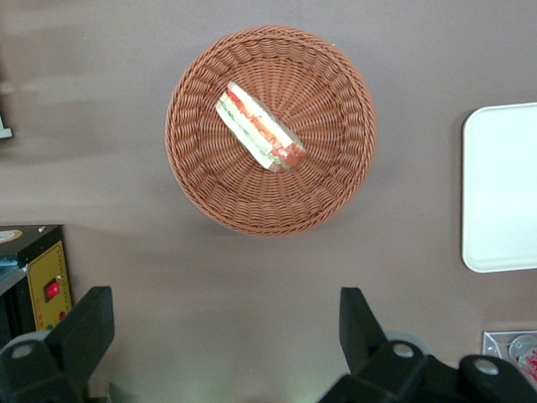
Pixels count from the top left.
How far away from the viewer does the round woven basket at <313, 90> sit?
Answer: 56.2 cm, roughly.
How should I move, left or right, to get my gripper in line with the round woven basket at <313, 90>?
Answer: Looks like right.
In the wrist image, what vertical offset does the round woven basket at <313, 90> have from the end effector's pointing axis?
Answer: That's 10.0 cm up, gripper frame.
